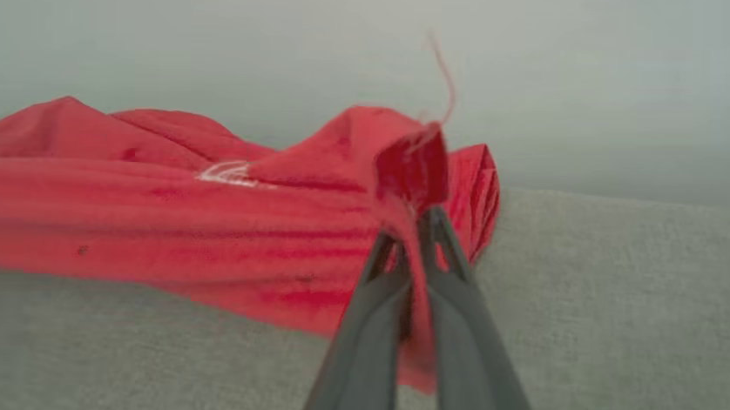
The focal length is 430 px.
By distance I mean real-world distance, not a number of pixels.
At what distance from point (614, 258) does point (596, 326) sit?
0.04 metres

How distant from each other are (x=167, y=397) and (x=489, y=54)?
0.33 metres

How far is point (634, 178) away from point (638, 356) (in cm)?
30.7

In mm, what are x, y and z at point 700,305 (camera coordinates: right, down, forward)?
(157, 47, 184)

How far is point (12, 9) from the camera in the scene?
1.495ft

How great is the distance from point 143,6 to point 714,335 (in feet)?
1.63

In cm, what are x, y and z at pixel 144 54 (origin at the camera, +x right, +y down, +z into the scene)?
(-22.6, -15.6, 45.7)

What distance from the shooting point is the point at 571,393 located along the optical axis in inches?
6.65

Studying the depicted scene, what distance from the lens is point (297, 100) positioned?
1.483ft

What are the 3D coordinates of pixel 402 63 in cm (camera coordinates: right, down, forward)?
(3.5, -12.9, 38.6)

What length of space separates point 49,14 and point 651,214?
56.4cm

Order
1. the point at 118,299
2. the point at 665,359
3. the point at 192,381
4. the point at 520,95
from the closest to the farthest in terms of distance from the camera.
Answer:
the point at 665,359, the point at 192,381, the point at 118,299, the point at 520,95

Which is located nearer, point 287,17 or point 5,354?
point 5,354

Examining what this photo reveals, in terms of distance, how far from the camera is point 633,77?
333mm

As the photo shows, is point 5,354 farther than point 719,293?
Yes

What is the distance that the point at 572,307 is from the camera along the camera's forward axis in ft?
0.64

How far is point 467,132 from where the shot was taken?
0.43 m

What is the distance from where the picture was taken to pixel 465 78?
0.38 meters

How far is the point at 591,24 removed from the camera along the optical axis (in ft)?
1.02

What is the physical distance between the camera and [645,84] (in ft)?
1.10

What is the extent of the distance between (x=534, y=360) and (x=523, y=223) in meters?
0.08

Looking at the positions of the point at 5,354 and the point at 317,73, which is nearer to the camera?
the point at 5,354

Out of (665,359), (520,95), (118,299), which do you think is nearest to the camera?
(665,359)
